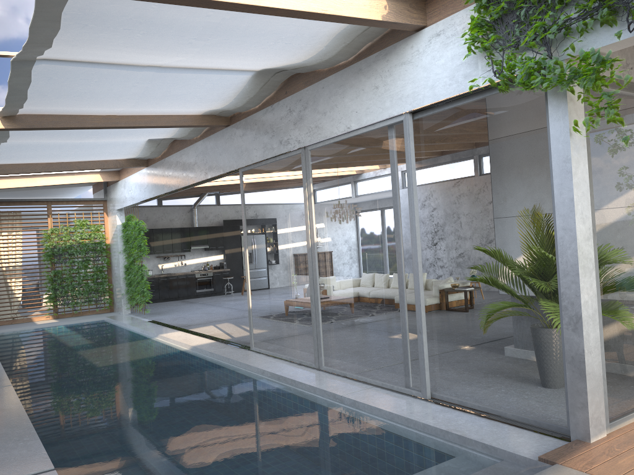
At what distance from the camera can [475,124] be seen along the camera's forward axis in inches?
184

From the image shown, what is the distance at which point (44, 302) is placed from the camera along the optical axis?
14213mm

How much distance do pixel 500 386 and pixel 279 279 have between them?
3.55 metres

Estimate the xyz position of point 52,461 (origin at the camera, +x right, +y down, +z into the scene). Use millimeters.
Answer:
(-2125, 1802, 4408)

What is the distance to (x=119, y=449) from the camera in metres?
4.59

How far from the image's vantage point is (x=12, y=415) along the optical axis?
5.54 metres

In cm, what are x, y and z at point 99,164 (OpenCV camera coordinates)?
(-452, -152, 1140)

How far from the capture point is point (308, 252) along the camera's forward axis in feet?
22.2

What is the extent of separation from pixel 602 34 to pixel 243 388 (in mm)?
4894

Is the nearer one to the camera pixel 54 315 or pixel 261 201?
pixel 261 201

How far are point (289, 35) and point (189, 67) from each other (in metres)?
1.48

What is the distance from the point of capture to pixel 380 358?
5731 millimetres

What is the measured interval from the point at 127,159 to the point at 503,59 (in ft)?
30.6

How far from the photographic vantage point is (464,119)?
15.6 ft

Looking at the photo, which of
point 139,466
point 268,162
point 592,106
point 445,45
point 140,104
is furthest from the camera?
point 268,162

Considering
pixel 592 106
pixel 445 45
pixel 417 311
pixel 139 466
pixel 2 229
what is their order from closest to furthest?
1. pixel 592 106
2. pixel 139 466
3. pixel 445 45
4. pixel 417 311
5. pixel 2 229

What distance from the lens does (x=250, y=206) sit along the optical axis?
802cm

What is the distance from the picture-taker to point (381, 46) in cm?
549

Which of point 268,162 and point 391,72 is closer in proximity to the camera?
point 391,72

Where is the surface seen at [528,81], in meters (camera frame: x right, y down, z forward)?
(1.53, -1.13, 3.99)

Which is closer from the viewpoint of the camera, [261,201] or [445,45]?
[445,45]

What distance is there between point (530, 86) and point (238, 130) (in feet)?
16.5

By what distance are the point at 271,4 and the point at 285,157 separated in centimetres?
312
